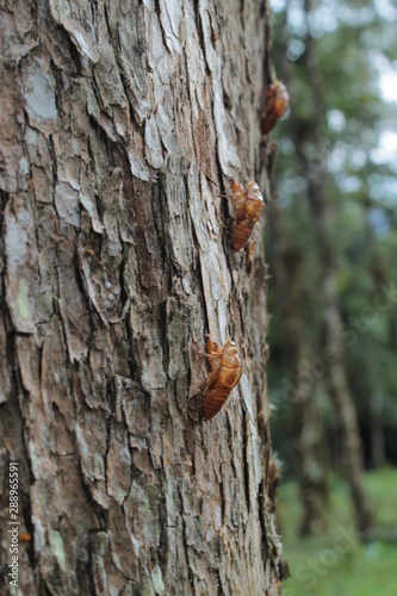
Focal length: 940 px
Set the gripper width for the cicada shell at column 221, row 376: how wide is it?

1 centimetre

Guess the length of the cicada shell at column 221, row 376.

3 centimetres

How far away from the viewer does the cicada shell at column 221, row 376 sit?

36 centimetres

